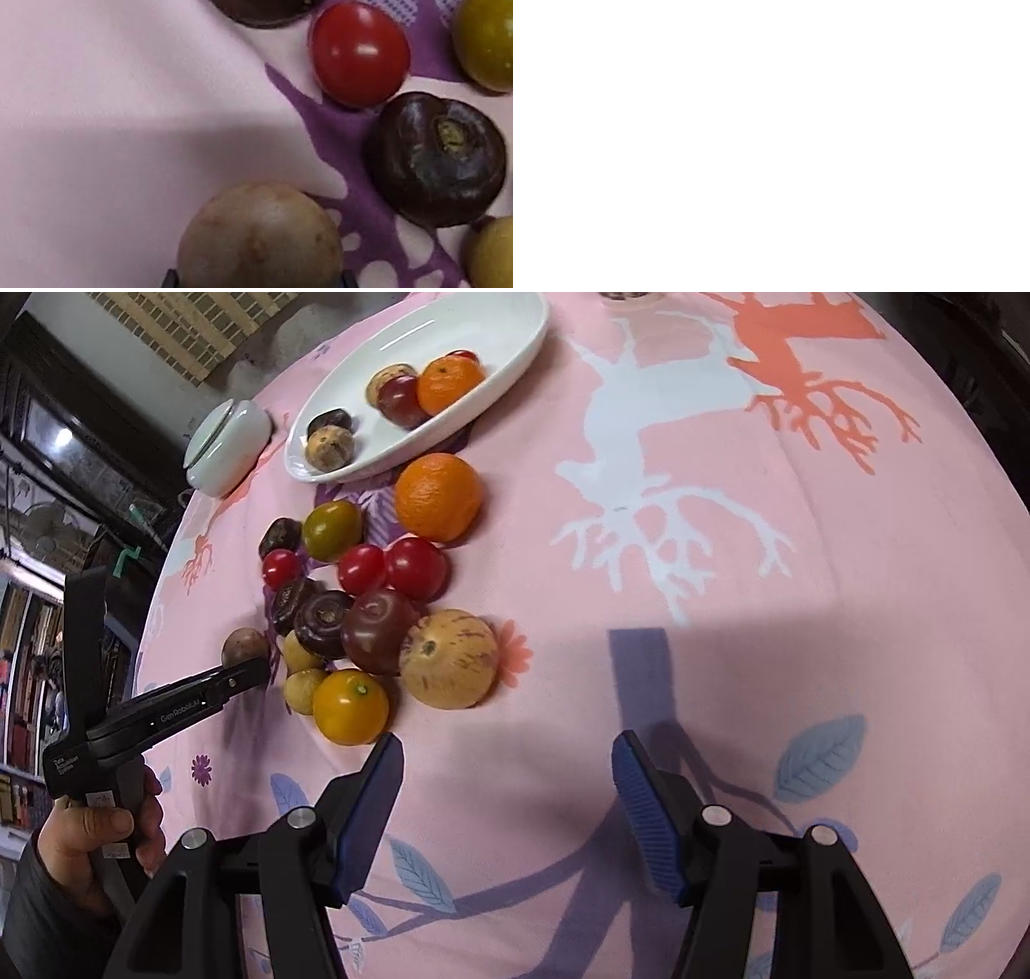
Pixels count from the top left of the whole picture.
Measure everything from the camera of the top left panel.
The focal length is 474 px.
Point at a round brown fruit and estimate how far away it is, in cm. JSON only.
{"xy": [258, 260], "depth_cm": 10.4}
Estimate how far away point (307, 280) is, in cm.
10.7
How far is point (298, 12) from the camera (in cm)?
14.8
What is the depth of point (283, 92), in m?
0.14
